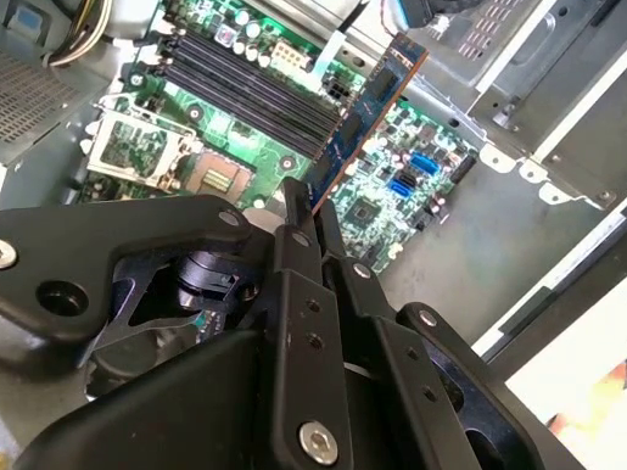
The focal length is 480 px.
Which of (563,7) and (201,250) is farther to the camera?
(563,7)

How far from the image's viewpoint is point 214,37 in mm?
299

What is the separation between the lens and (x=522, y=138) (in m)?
0.332

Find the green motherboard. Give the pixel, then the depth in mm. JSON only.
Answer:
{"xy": [393, 197], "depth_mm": 375}

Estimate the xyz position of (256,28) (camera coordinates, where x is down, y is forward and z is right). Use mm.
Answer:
(-130, 298, -36)

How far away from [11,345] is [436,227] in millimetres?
341

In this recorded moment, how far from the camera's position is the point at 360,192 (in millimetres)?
372

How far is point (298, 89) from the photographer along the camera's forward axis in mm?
327

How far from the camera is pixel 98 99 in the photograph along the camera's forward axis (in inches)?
11.97

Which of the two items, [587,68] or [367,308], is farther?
[587,68]

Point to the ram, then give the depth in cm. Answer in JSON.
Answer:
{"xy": [367, 112], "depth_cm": 14.7}

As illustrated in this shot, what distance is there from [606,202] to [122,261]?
24.9 cm

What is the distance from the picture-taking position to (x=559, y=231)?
27.1 centimetres

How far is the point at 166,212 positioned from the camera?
0.101m

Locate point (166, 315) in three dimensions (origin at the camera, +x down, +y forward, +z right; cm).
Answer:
(1.7, 10.1, -3.1)

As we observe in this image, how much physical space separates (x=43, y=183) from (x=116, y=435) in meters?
0.257

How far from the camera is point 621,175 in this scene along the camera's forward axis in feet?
0.832

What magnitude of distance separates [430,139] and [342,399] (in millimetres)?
302

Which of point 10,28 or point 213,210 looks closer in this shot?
point 213,210
